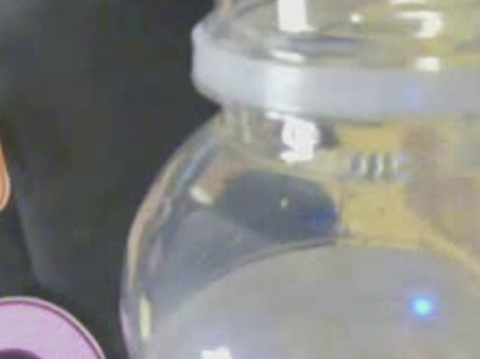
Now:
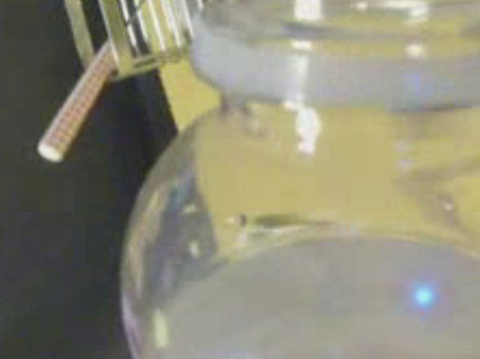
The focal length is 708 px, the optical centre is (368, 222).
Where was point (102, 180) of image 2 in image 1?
hidden
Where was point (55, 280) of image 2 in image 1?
hidden
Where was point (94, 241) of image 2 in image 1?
hidden
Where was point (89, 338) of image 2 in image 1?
out of view
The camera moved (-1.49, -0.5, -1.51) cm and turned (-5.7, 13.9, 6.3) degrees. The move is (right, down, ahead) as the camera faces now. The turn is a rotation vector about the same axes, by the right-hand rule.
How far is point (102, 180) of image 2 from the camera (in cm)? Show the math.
Same point in image 1: hidden, so can't triangulate
Estimated depth ≈ 72.3 cm
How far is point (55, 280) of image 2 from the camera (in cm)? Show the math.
Same point in image 1: hidden, so can't triangulate
Estimated depth ≈ 71.5 cm
